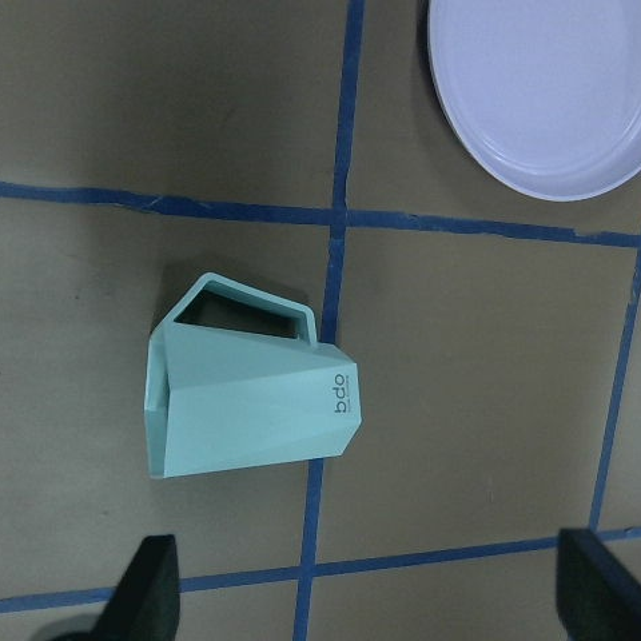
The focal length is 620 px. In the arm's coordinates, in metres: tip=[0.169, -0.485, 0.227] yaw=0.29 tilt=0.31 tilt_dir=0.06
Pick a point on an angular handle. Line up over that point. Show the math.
Angular handle: pixel (215, 283)
Going straight down, the gripper lands at: (250, 388)
Offset right in the picture ≈ -0.007 m
Offset up in the picture ≈ 0.046 m
Picture right, in the arm's axes = (cos(yaw), sin(yaw)) = (cos(0.29), sin(0.29)) = (0.958, 0.286)
Picture up, in the arm's axes = (-sin(yaw), cos(yaw)) = (-0.286, 0.958)
Move = offset right · picture right + offset up · picture up = -0.007 · (0.958, 0.286) + 0.046 · (-0.286, 0.958) = (-0.020, 0.042) m
Target = tip + move = (0.169, -0.485) + (-0.020, 0.042) = (0.149, -0.443) m
Length of the move = √((-0.020)² + 0.042²) = 0.047 m
Lined up before moving (within 0.02 m)? 0.047 ≥ 0.02, so no
